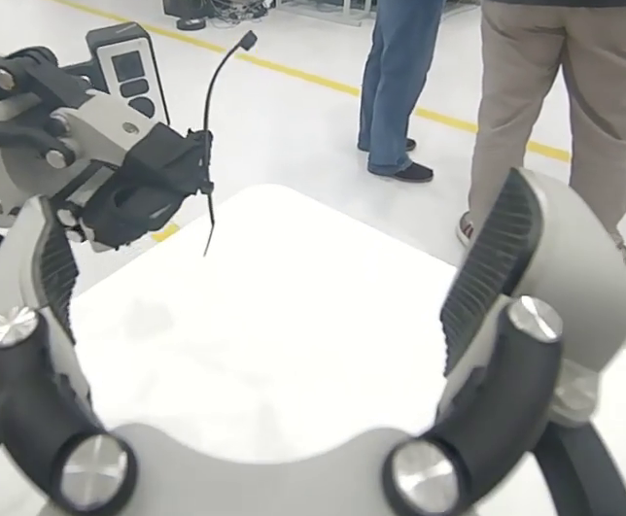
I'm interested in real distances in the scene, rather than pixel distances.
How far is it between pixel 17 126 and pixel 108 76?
0.107 metres

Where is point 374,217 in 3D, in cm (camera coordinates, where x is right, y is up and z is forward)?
(22.0, 17.1, 165.3)

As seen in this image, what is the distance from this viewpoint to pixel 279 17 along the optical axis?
354.7 cm

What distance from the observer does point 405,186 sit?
181.5 cm

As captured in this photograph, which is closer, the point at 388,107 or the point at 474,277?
the point at 474,277

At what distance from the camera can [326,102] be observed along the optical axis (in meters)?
2.353

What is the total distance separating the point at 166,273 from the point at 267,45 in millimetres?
2998

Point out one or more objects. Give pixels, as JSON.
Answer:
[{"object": "zip tie", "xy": [210, 137]}]

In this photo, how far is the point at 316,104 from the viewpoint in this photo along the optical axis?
2329 millimetres

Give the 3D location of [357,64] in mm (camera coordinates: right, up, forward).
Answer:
(299, 1333, 2799)

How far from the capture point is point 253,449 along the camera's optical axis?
36.6cm

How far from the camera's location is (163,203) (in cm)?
14.8

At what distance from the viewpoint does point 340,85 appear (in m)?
2.523

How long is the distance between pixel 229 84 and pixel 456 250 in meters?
1.696

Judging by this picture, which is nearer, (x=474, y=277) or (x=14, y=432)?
(x=14, y=432)

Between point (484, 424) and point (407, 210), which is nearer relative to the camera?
point (484, 424)

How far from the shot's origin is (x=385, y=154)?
1.747 m

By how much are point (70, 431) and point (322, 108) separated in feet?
7.862
